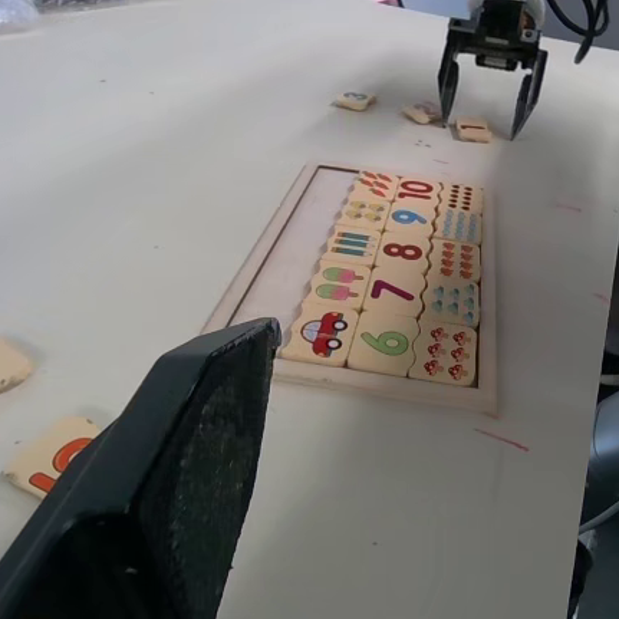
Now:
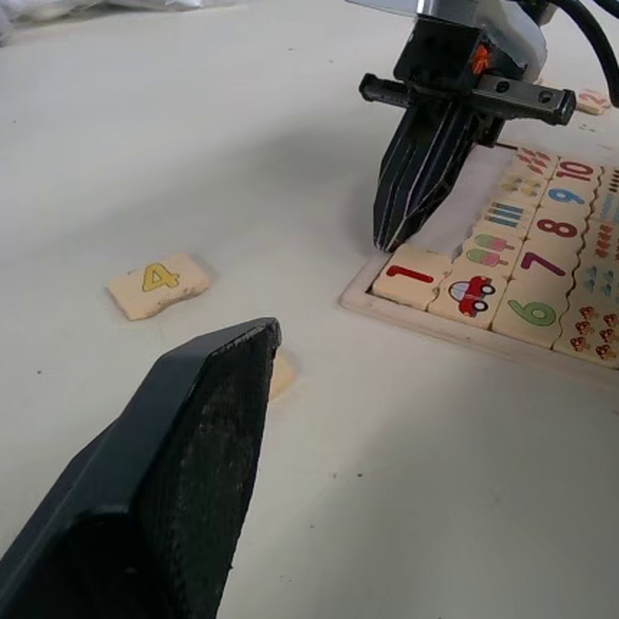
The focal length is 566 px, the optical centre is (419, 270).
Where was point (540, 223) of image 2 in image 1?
[386, 248]
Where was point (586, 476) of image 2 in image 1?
[454, 499]
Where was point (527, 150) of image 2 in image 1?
[368, 172]
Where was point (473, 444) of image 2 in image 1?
[343, 491]
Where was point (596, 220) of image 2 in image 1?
[439, 238]
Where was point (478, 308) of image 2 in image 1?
[332, 346]
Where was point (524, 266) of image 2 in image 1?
[374, 295]
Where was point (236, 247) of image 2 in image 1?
[61, 319]
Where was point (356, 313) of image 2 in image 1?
hidden
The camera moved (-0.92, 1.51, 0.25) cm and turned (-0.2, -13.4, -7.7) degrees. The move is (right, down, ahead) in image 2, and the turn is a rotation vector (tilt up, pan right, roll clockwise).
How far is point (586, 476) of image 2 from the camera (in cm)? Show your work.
Same point in image 1: (454, 499)
Lens distortion: small
Without the rotation = (454, 499) rotated by (0.2, 13.4, 7.7) degrees = (558, 517)
Shift in y = 517 − 476 = 41 px
Pixels from centre = 517 − 270 = 247 px
Depth = (focal length × move down − pixels from centre × move ahead) ÷ shift = (566 × 1.51 − 247 × 0.25) ÷ 41 = (854.66 − 61.75) ÷ 41 = 792.91 ÷ 41 = 19.3 cm
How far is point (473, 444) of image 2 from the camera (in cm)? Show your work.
Same point in image 1: (343, 491)
Lens distortion: small
Without the rotation = (343, 491) rotated by (0.2, 13.4, 7.7) degrees = (447, 483)
Shift in y = 483 − 444 = 39 px
Pixels from centre = 483 − 270 = 213 px
Depth = (focal length × move down − pixels from centre × move ahead) ÷ shift = (566 × 1.51 − 213 × 0.25) ÷ 39 = (854.66 − 53.25) ÷ 39 = 801.41 ÷ 39 = 20.5 cm
